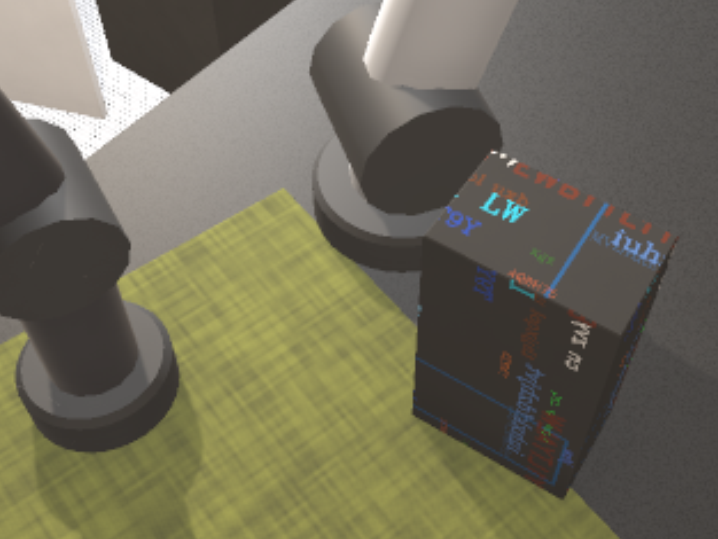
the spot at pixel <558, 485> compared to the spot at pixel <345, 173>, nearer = the spot at pixel <558, 485>
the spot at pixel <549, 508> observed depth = 53.6 cm
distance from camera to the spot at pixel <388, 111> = 53.4 cm
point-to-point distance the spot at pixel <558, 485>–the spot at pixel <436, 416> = 7.6 cm
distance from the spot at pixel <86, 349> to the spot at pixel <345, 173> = 20.3 cm
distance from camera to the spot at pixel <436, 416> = 55.4 cm
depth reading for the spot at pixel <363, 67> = 55.6 cm
